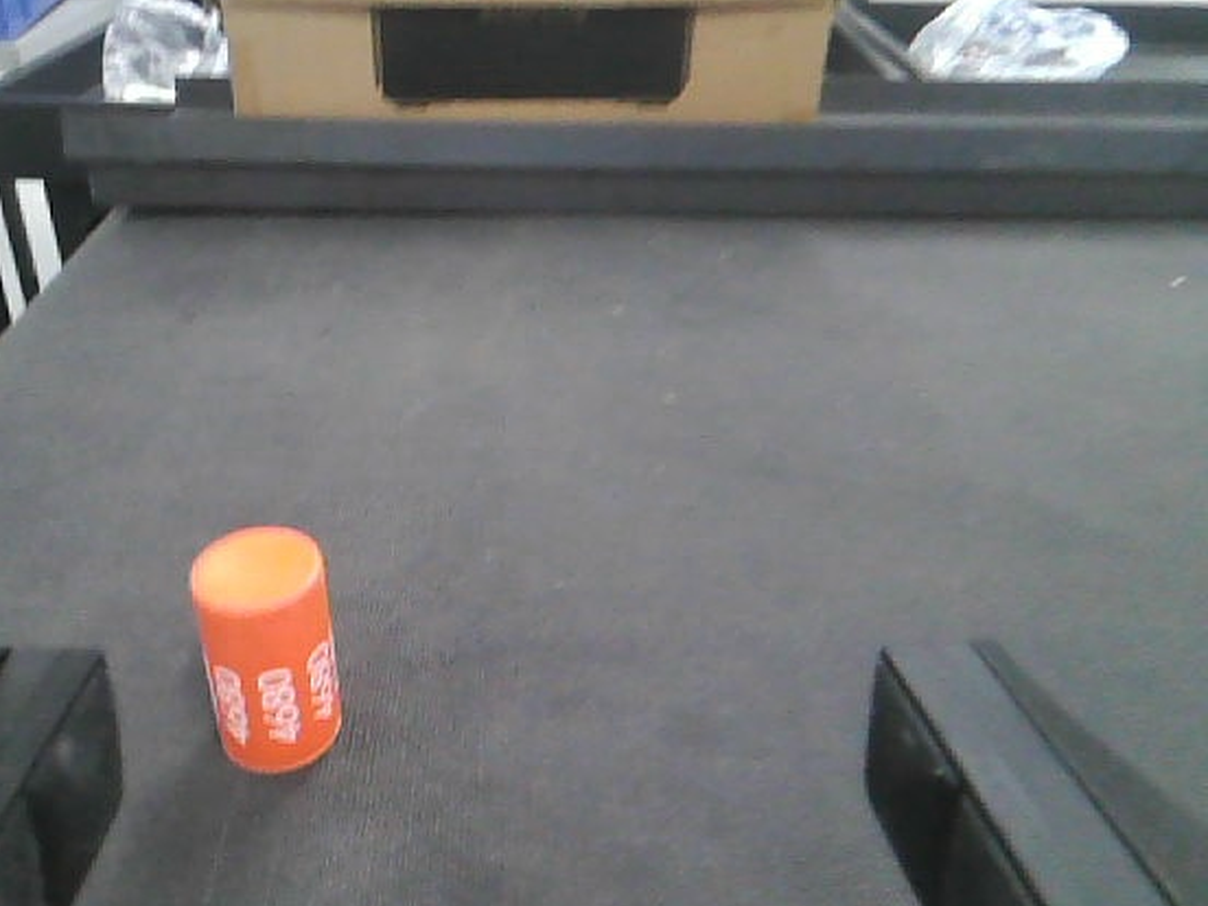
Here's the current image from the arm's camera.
- To slide the plastic bag seen at (985, 40) away from the centre of the photo, which side of it should I push, left or right?
= left
- Rotate the picture 90 degrees anticlockwise: which edge, bottom or top, is the cardboard box seen at (355, 22) now closer to?
= bottom
